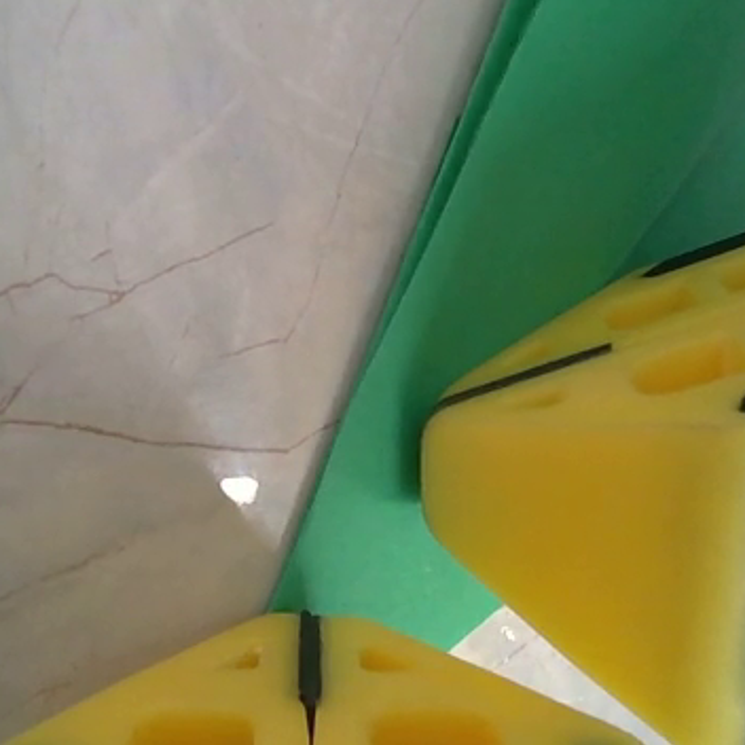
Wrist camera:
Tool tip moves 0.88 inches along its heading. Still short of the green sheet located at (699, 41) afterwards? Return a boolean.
true
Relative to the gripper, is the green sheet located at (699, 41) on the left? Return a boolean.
false
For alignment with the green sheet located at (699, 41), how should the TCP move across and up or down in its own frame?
right: 2.1 inches, then up: 2.4 inches
